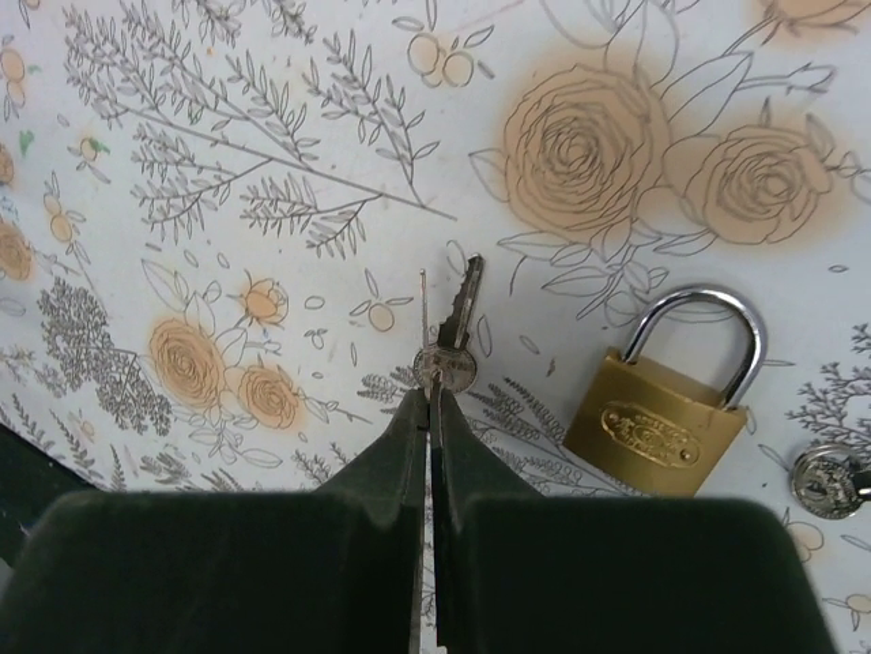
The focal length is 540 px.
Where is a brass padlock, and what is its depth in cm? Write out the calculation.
Pixel: (655, 428)
Opposite edges: (627, 482), (727, 290)
Size in pixels = √((727 − 627)² + (482 − 290)²) = 216 px
Actual size ≈ 5.6 cm
Distance = focal length × actual size / size in pixels = 540 × 5.6 / 216 = 14.0 cm
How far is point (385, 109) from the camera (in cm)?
14.8
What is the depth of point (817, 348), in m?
0.13
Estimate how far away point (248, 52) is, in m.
0.16
